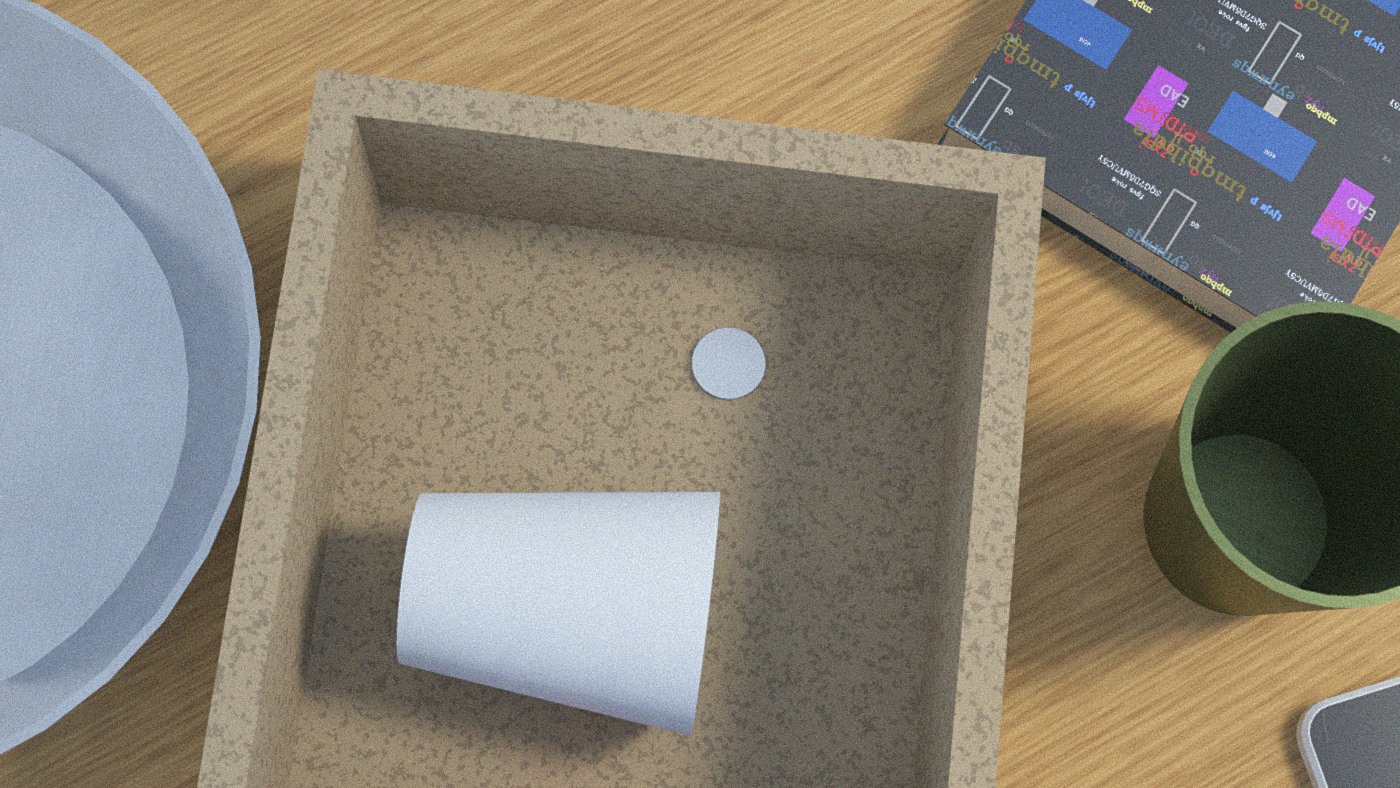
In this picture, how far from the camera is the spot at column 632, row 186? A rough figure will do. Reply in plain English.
About 64 cm from the camera.

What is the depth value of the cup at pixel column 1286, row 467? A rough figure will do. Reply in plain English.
67 cm or so.

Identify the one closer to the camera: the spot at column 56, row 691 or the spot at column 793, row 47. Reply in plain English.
It looks like the spot at column 56, row 691 is nearer.

